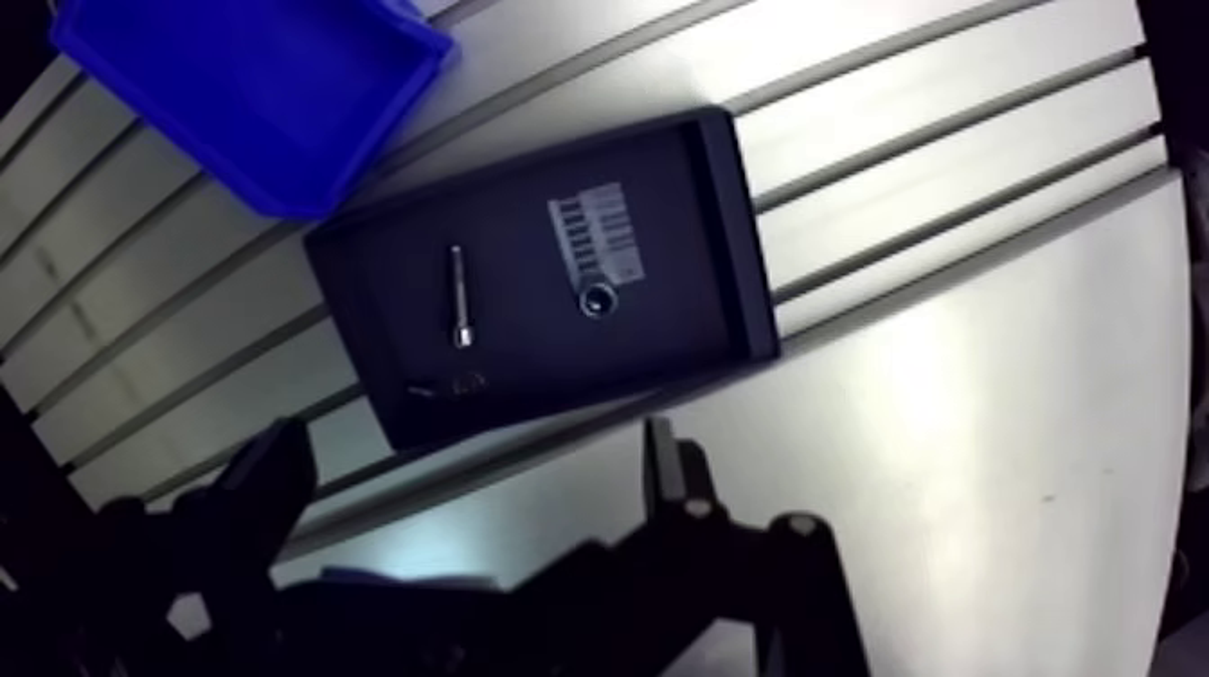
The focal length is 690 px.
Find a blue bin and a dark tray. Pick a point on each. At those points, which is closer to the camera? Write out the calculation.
Blue bin: at (279, 83), depth ≈ 30.3 cm
Dark tray: at (551, 361), depth ≈ 36.1 cm
Compare the depths: 30.3 < 36.1
Answer: blue bin
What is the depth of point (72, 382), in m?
0.382
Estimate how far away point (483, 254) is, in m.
0.338
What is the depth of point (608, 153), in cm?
31.6
